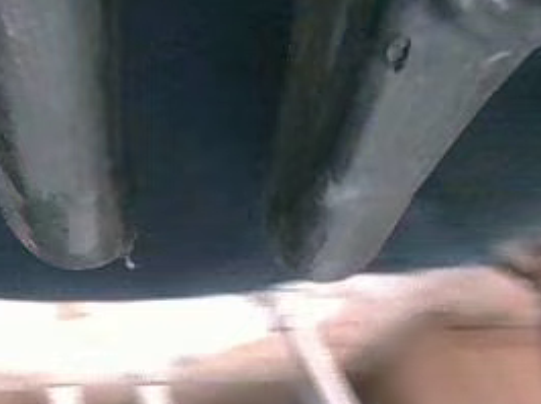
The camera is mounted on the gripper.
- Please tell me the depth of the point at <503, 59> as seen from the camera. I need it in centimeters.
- 6.5 cm
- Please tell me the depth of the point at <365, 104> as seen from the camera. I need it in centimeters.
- 6.9 cm
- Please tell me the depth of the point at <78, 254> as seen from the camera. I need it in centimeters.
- 8.6 cm
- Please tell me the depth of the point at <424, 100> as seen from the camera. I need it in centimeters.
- 6.8 cm
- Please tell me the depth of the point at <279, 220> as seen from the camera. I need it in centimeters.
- 9.5 cm
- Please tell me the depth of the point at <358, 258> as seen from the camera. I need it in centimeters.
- 9.2 cm
